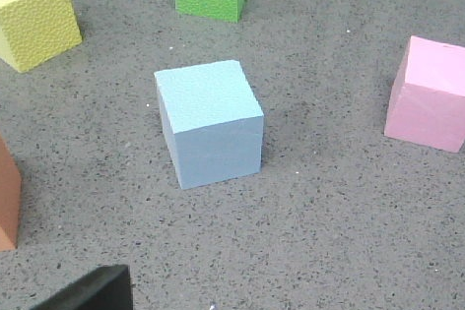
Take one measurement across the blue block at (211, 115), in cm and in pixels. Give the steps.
True span ≈ 8.1 cm
Edges: (201, 65), (224, 179)
Span in the image = √((224 - 201)² + (179 - 65)²) = 116 px
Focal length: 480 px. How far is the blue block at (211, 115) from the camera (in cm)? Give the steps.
Distance = focal length × true span / span in the image = 480 × 8.1 / 116 = 33.5 cm
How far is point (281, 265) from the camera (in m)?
0.319
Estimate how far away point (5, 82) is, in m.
0.389
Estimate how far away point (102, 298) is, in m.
0.087
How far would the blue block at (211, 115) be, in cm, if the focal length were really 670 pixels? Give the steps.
Distance = focal length × true span / span in the image = 670 × 8.1 / 116 = 46.8 cm
